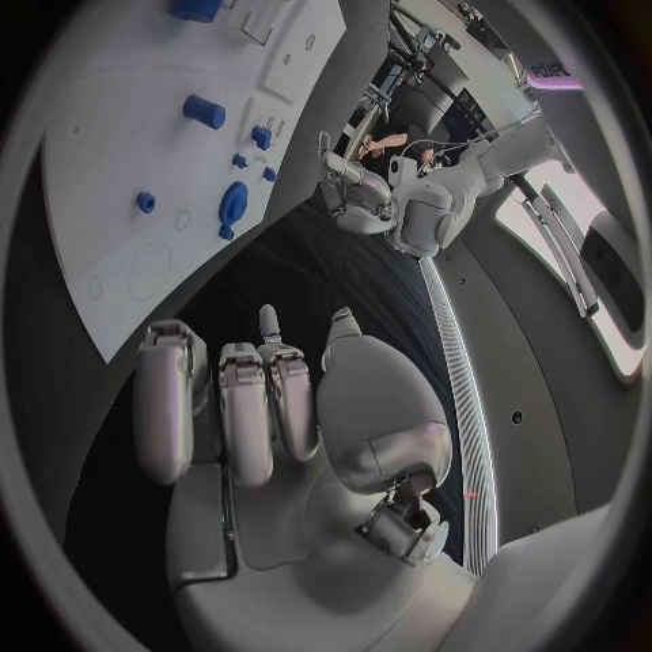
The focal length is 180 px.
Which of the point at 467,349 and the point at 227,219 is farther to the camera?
the point at 467,349

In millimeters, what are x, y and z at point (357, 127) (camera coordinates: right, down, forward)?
(322, -1382, 1221)

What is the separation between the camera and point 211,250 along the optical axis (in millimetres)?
264

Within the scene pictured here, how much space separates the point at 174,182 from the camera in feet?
0.386

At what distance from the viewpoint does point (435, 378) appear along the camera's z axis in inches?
49.88

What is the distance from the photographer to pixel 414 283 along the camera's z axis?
2042mm

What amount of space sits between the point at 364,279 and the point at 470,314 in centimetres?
131.3

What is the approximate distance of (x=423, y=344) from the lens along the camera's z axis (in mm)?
1401

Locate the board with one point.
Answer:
(109, 163)

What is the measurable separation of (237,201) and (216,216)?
3.6 centimetres

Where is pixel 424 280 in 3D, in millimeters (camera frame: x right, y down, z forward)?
(1502, -523, 2388)

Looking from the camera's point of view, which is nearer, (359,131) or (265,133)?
(265,133)

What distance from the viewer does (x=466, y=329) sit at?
1573mm

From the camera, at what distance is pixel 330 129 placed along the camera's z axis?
0.455 meters

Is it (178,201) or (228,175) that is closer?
(178,201)

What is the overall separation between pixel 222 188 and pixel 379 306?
1.215 meters

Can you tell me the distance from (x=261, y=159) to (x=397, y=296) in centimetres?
151.7

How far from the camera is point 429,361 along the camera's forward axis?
1337mm
